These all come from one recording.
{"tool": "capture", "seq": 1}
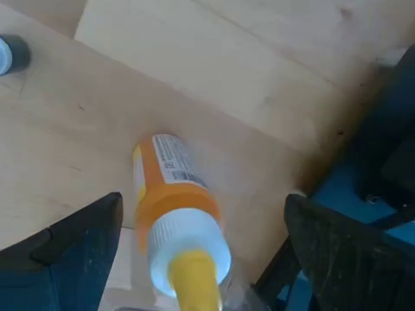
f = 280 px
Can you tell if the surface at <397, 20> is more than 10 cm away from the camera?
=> Yes.
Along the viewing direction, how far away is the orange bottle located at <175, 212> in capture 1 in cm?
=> Roughly 9.4 cm.
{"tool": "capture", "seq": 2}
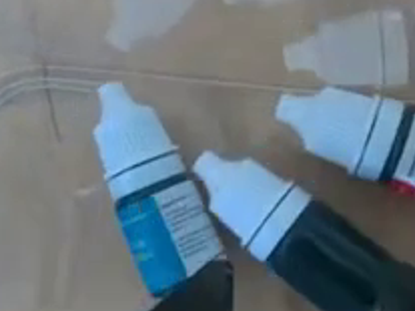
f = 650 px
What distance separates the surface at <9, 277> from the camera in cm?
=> Roughly 16.6 cm.
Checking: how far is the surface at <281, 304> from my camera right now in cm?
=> Roughly 14.9 cm.
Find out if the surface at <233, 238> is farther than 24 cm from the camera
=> No.
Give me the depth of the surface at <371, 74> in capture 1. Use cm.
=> Roughly 19.3 cm.
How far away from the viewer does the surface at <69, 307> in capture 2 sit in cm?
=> Roughly 16.2 cm.
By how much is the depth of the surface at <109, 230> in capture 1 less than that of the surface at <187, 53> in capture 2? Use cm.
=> 6.6 cm.
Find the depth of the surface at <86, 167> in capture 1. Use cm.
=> Roughly 16.6 cm.
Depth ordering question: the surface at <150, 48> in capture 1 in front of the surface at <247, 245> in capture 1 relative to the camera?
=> Yes.
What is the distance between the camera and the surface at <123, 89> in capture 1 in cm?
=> Roughly 15.5 cm.
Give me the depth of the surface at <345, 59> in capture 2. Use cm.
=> Roughly 14.6 cm.
